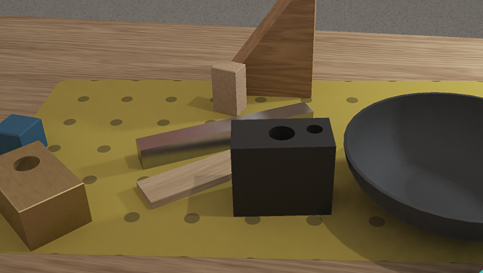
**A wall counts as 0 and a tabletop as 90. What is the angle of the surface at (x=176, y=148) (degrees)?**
0 degrees

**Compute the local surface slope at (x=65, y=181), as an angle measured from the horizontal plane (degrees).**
0 degrees

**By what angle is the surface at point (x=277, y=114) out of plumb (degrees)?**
90 degrees

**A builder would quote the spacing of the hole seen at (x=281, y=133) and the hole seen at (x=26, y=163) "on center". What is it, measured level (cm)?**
20.7 cm

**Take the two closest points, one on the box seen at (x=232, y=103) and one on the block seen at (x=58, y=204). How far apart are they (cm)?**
18.2 cm

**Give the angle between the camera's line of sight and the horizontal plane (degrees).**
33 degrees

